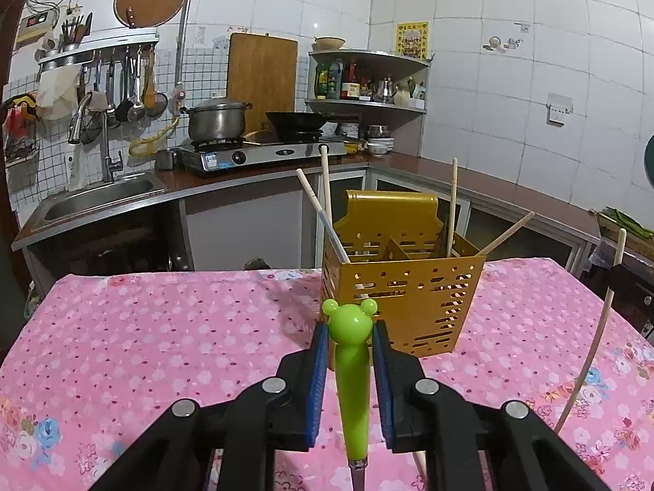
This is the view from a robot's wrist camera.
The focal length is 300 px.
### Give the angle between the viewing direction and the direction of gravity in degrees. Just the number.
64

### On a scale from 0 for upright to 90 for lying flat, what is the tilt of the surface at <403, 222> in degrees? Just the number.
2

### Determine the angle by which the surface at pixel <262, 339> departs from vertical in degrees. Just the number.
90

